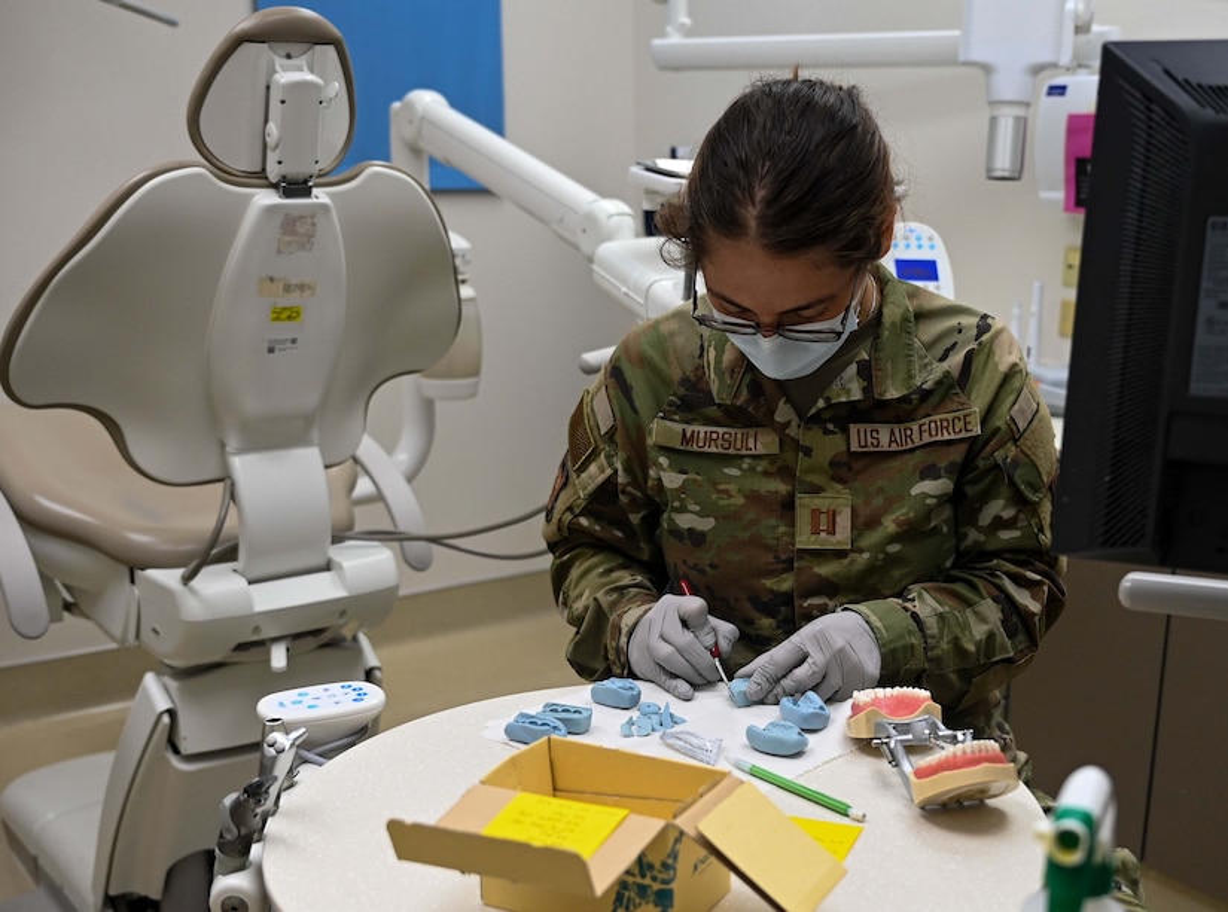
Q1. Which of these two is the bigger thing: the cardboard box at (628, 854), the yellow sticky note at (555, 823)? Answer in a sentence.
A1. The cardboard box is the bigger object.

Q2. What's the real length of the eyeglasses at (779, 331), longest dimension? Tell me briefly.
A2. Estimated 14 cm.

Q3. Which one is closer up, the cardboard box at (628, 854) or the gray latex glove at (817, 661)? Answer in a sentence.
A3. The cardboard box sits closer.

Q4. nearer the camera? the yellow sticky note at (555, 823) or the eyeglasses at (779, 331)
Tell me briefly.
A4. Going with the yellow sticky note.

